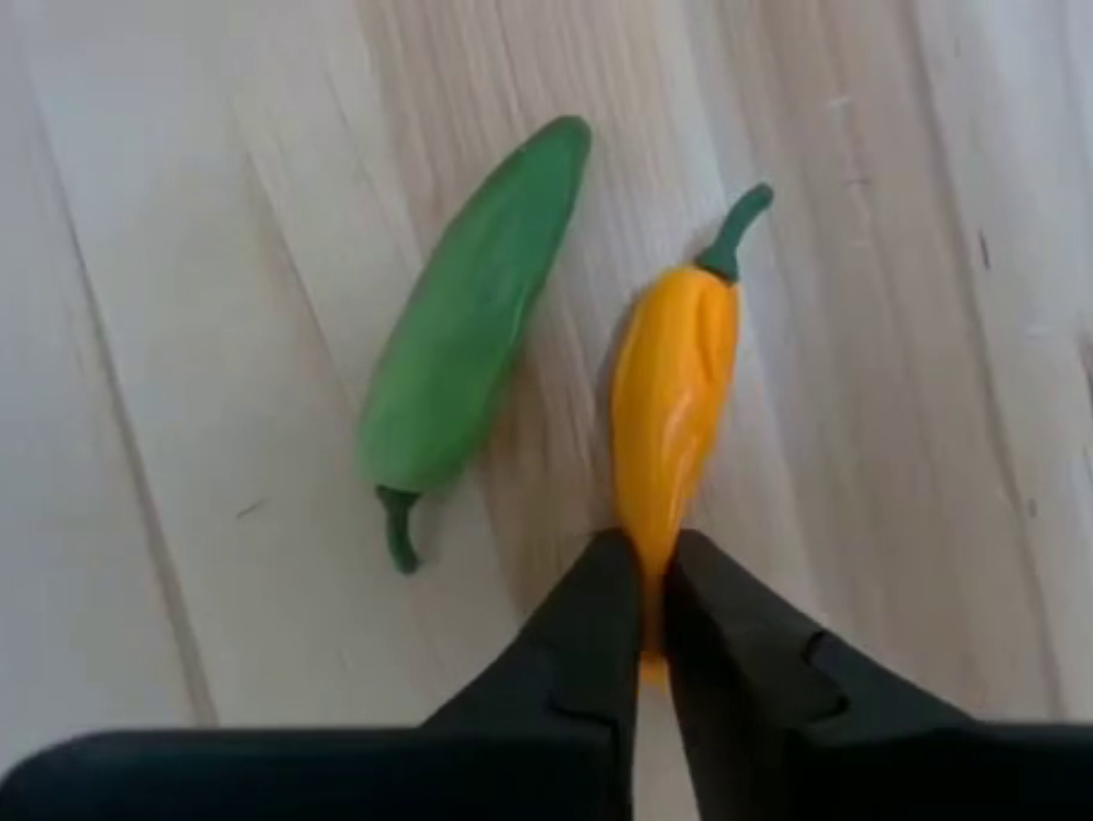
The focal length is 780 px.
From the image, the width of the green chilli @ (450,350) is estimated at 1.5 centimetres.
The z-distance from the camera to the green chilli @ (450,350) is 9.8 centimetres.
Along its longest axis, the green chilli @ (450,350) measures 5.6 centimetres.
